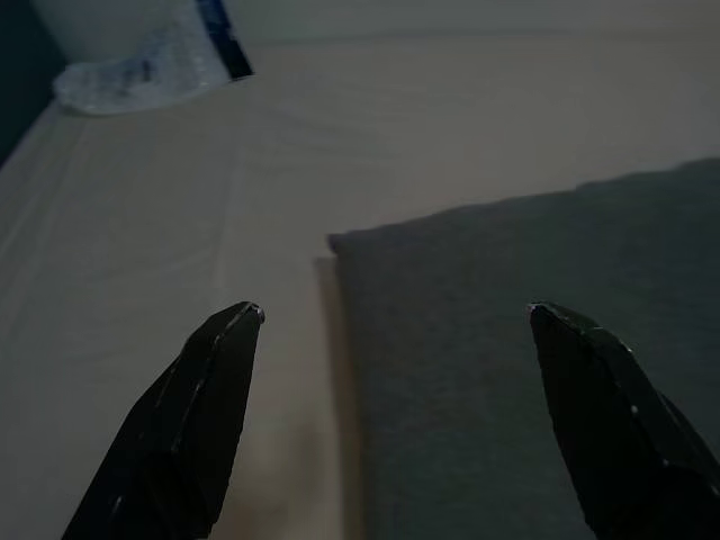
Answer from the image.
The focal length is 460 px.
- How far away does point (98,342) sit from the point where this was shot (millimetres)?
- 423 mm.
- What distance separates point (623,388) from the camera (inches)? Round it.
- 3 in.
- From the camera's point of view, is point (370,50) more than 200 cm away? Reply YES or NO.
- NO.
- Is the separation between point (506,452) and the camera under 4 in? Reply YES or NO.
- NO.
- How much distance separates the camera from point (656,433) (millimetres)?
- 69 mm.
